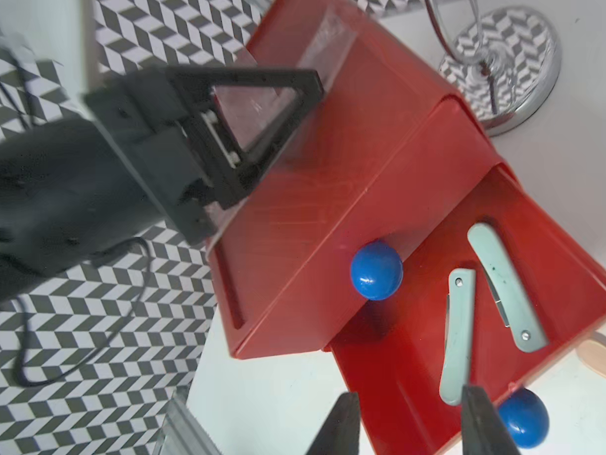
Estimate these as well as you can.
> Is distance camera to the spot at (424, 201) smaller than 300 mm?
yes
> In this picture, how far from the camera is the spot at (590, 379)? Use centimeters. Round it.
I'd estimate 23 cm.
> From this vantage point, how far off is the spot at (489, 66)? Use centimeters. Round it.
Roughly 34 cm.
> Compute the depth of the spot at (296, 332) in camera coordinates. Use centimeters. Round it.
22 cm from the camera.
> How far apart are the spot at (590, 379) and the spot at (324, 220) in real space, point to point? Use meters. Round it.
Around 0.25 m, point to point.
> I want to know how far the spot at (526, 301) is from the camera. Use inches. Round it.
8 in.
